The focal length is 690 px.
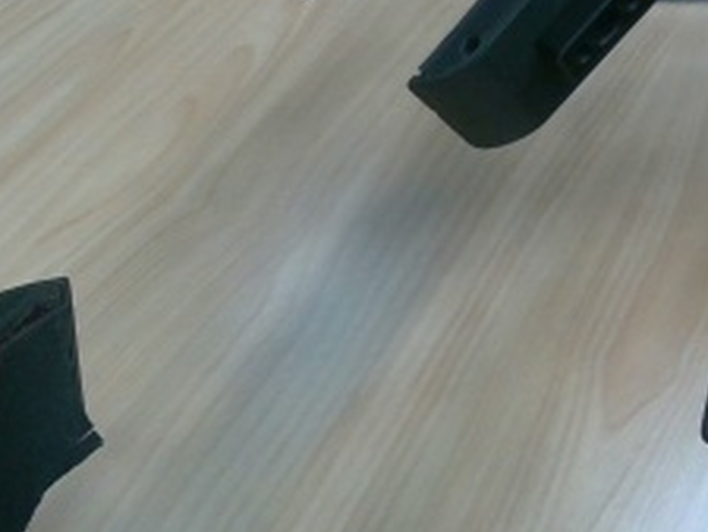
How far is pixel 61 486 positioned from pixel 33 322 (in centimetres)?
17.0

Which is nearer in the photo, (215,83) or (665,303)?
(665,303)

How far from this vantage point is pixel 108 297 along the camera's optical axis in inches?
10.31

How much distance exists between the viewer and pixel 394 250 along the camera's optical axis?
270 millimetres

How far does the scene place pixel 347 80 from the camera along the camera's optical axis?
32.7 cm

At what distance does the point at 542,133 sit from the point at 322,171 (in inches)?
3.87

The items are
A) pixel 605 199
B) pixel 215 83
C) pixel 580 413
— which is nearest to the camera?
pixel 580 413

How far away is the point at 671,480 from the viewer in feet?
0.712

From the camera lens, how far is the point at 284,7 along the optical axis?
0.362 meters

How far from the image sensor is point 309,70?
0.332 meters

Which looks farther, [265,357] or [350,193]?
[350,193]

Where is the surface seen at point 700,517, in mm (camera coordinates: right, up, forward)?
(107, -78, 210)

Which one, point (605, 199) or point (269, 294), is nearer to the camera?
point (269, 294)

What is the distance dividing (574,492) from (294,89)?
0.213 meters

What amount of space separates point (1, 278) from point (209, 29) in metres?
0.166

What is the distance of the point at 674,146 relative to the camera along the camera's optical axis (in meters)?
0.298

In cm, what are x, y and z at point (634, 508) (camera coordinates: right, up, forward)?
(8.7, -7.6, 21.2)

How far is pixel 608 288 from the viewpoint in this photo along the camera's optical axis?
25.8 cm

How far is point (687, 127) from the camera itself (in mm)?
304

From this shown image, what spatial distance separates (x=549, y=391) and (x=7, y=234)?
0.734ft

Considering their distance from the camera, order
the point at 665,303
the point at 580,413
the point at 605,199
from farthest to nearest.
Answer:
the point at 605,199 → the point at 665,303 → the point at 580,413

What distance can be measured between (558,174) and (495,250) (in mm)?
49

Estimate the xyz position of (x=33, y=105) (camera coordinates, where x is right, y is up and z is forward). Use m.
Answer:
(-0.154, 0.077, 0.325)
